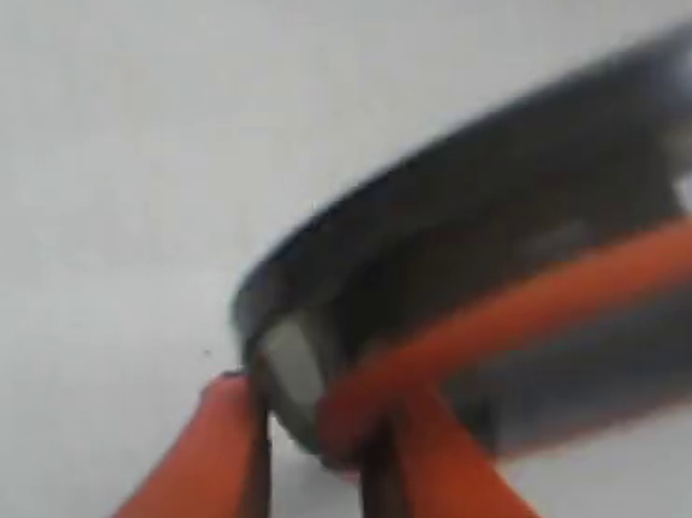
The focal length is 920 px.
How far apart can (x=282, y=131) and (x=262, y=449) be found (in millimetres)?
83

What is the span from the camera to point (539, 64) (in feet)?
0.577

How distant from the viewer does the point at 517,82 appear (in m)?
0.177

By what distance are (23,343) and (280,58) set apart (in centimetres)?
7.2

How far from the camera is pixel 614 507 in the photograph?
8.71 inches

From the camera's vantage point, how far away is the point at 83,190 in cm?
16.5

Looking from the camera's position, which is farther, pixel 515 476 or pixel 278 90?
pixel 515 476

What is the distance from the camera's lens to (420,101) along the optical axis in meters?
0.173

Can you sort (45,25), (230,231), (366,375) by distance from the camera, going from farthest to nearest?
1. (230,231)
2. (45,25)
3. (366,375)

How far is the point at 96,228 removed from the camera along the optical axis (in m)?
0.168

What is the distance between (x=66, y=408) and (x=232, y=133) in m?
0.063

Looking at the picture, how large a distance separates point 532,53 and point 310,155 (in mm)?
47

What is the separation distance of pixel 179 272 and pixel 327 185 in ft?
0.107

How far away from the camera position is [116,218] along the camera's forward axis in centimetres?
16.8

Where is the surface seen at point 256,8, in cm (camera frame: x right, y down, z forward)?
(-1.6, -4.4, 16.0)

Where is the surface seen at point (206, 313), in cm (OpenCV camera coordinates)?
(-2.7, 1.1, 17.9)

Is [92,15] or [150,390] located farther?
[150,390]

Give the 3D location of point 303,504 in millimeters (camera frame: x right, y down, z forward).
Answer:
(-9, 52, 199)

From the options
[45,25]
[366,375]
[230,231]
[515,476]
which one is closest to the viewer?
[366,375]

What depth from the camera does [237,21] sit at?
16.0 cm

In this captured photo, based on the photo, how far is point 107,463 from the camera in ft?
0.612

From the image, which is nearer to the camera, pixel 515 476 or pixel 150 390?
pixel 150 390
